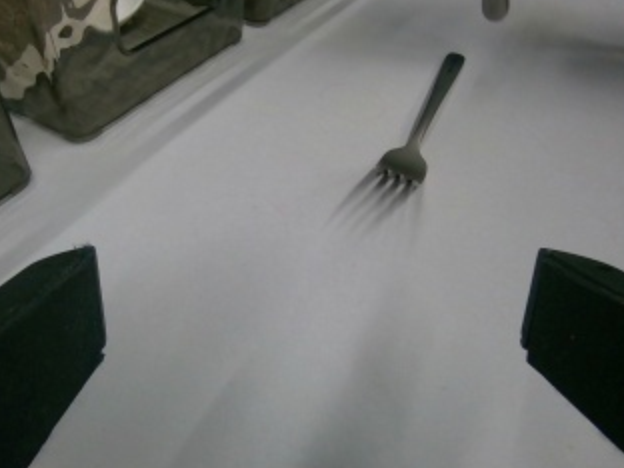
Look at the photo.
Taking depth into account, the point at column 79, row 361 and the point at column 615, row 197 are 25.9 cm apart.
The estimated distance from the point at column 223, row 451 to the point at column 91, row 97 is 16.4 cm.
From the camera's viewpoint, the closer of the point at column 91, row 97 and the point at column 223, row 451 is the point at column 223, row 451.
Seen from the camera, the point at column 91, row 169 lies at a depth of 19.4 cm.
